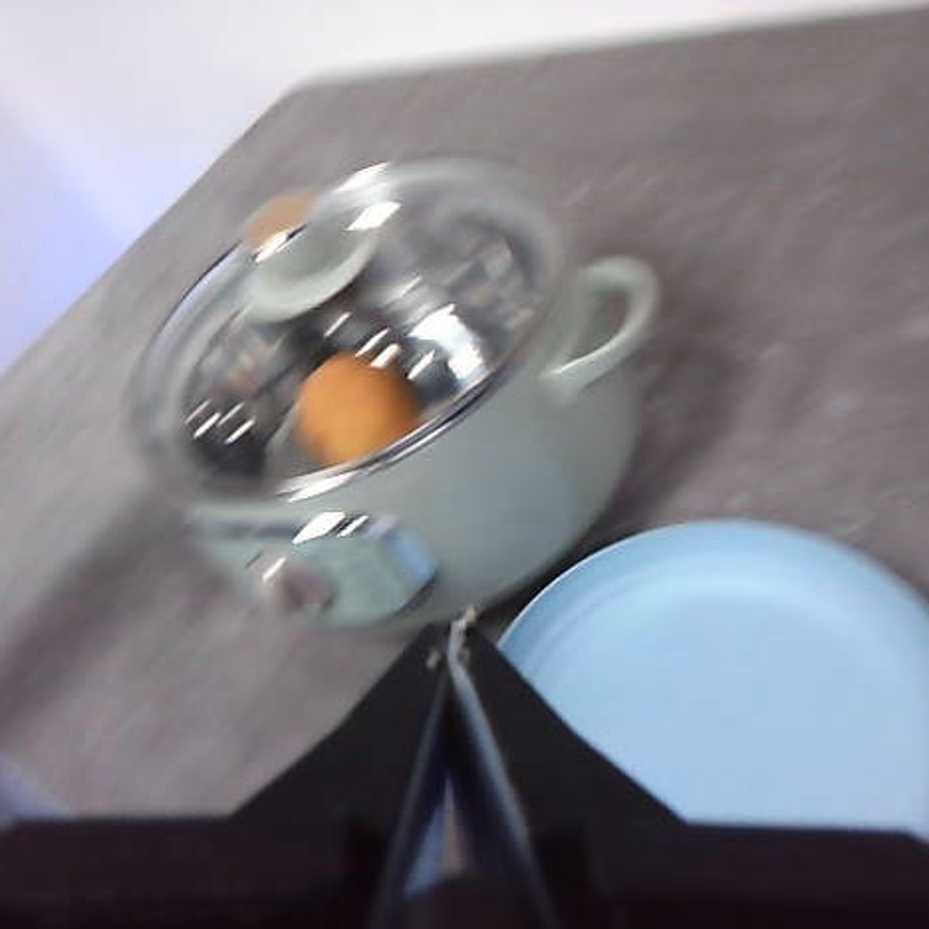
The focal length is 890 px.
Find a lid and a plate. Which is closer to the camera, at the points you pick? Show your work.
Lid: at (427, 322), depth ≈ 52.0 cm
Plate: at (759, 673), depth ≈ 38.3 cm
Comparison: 38.3 < 52.0
Answer: plate
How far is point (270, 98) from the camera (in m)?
1.10
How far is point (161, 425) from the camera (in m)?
0.47
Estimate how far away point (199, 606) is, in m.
0.55
